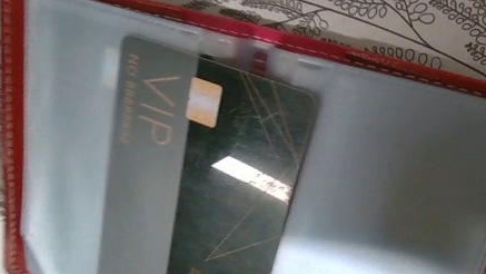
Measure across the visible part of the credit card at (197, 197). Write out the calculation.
Physical size: about 5.2 cm
Endpoints: (109, 172), (284, 222)
Apparent size = sqrt((284 - 109)^2 + (222 - 172)^2) = 182 px
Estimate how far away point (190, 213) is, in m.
0.118
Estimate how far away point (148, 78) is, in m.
0.112
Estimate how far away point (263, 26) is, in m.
0.108
